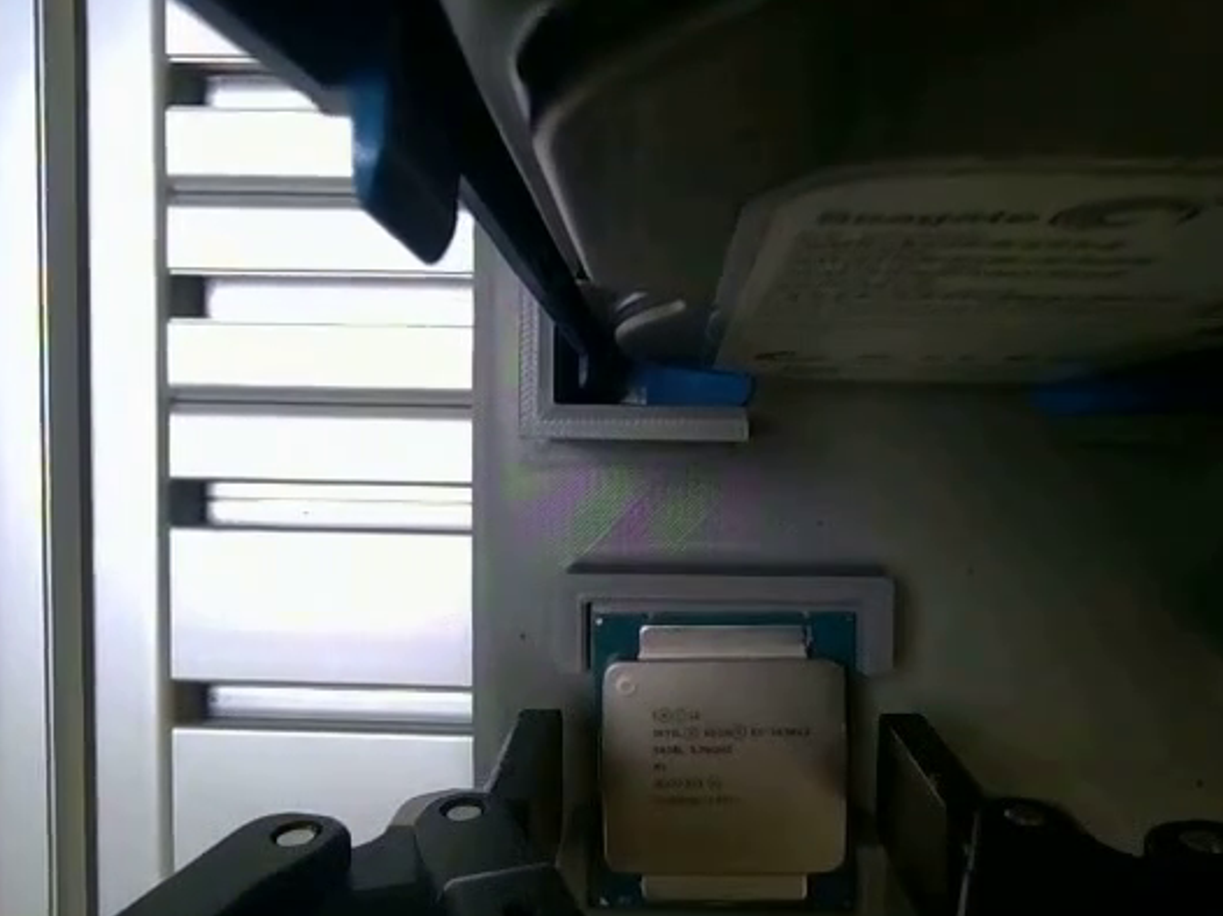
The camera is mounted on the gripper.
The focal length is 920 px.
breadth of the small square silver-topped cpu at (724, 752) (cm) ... 4.1
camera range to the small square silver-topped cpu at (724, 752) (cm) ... 15.4
